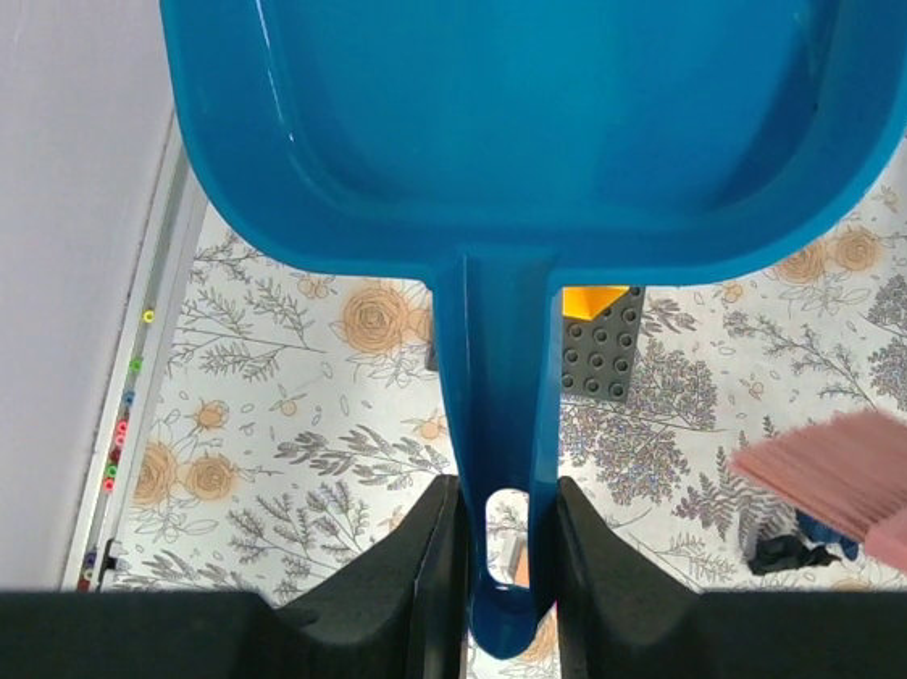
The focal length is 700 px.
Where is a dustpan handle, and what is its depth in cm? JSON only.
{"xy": [494, 305], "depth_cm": 11.9}
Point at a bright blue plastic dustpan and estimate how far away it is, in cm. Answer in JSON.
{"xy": [499, 149], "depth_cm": 12.6}
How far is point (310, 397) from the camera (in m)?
0.436
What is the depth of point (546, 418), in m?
0.121
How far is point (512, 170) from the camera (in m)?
0.127
